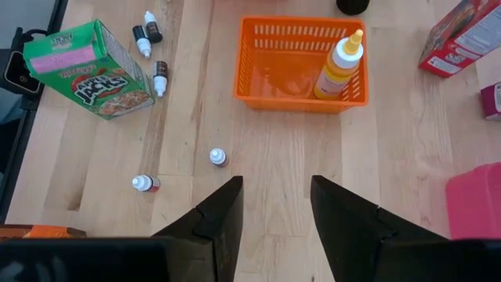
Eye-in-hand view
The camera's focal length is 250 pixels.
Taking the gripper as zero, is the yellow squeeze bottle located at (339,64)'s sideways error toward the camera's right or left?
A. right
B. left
A
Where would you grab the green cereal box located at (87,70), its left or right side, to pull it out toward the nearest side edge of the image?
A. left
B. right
A
